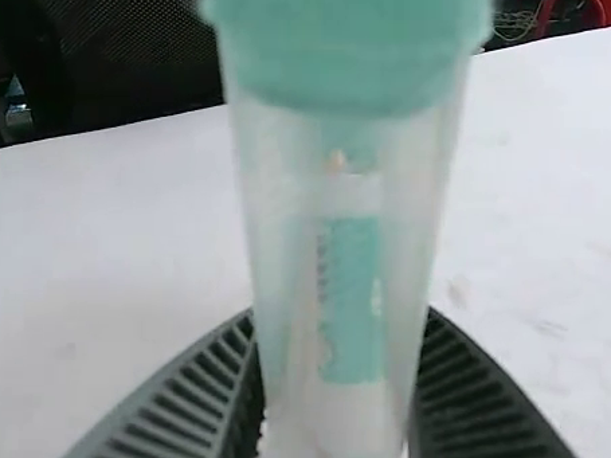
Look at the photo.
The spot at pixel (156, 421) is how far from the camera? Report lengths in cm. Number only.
9.7
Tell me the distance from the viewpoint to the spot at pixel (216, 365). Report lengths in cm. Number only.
11.0
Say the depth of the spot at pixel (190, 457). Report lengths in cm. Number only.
9.2
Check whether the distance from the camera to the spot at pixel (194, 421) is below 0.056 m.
no
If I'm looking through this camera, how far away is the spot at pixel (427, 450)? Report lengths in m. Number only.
0.094
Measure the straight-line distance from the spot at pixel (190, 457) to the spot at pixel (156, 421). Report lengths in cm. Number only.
0.9
